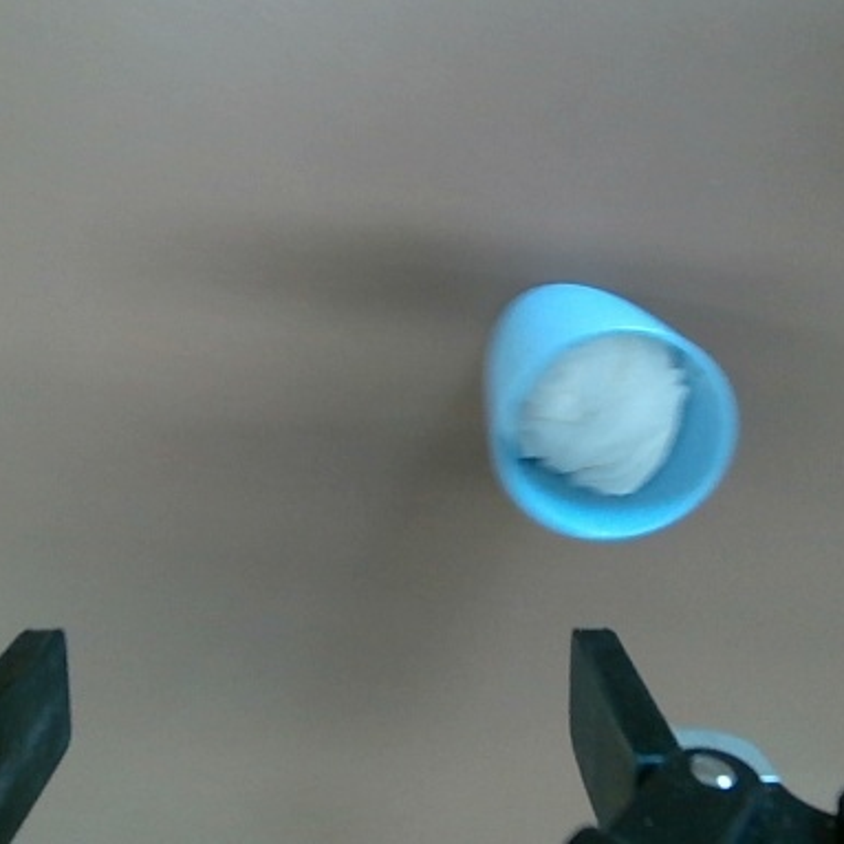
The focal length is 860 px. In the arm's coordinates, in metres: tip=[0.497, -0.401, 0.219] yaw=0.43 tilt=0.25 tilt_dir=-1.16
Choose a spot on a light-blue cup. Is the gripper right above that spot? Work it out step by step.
Light-blue cup: pixel (547, 320)
Where the gripper would land: (351, 295)
Gap right in the picture: about 0.076 m
Gap up in the picture: about 0.006 m, after correcting for the viewing angle (in raw pixels, the point is below the landing spot)
Picture right, in the arm's axes = (cos(yaw), sin(yaw)) = (cos(0.43), sin(0.43)) = (0.909, 0.417)
Picture up, in the arm's axes = (-sin(yaw), cos(yaw)) = (-0.417, 0.909)
Move = gap right * picture right + gap up * picture up = 0.076 * (0.909, 0.417) + 0.006 * (-0.417, 0.909) = (0.067, 0.037) m
New position = tip + move = (0.497, -0.401) + (0.067, 0.037) = (0.564, -0.364) m
Length of the move = sqrt(0.067^2 + 0.037^2) = 0.077 m
Lined up (within 0.02 m)? 0.077 >= 0.02, so no
